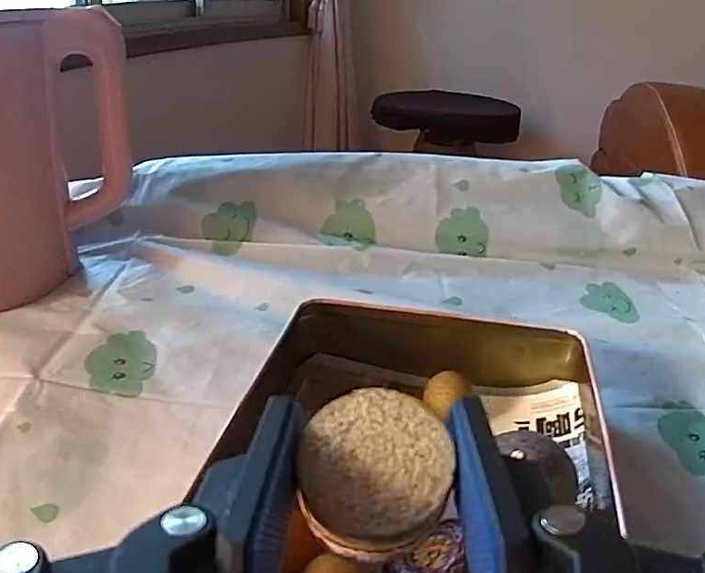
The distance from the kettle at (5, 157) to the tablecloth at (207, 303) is 7.0 inches.
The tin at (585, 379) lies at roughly 9.7 inches from the camera.
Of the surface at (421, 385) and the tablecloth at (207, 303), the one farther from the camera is the tablecloth at (207, 303).
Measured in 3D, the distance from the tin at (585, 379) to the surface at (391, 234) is 9.3 inches.
